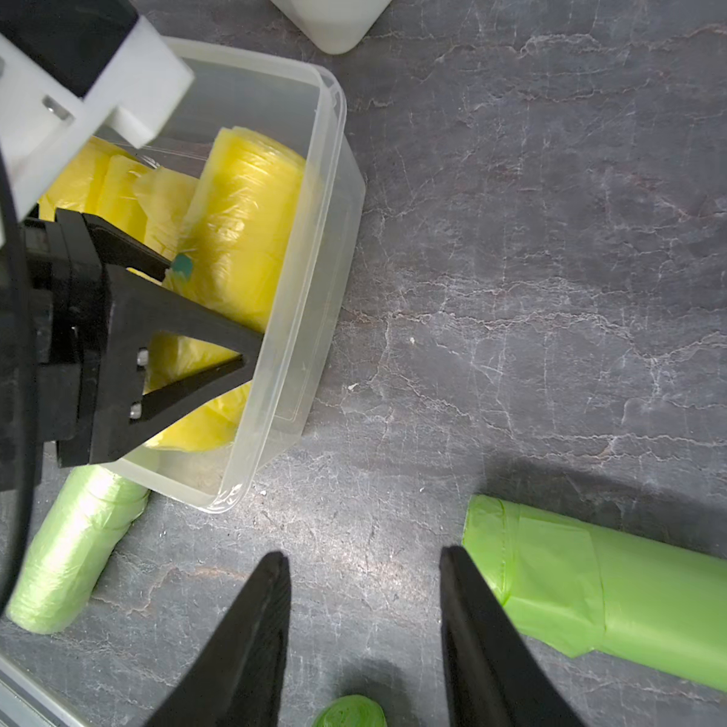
**With a tolerance of 0.04 m, is the gripper pointed at the box seen at (334, 124)? (Y/N)**
N

**Am I, at my fingertips, closer than 0.08 m to the roll seen at (247, 219)? (Y/N)**
N

**Determine if the end effector, advanced 0.29 m along its pointing direction, would still be short of the box seen at (334, 124). (Y/N)**
N

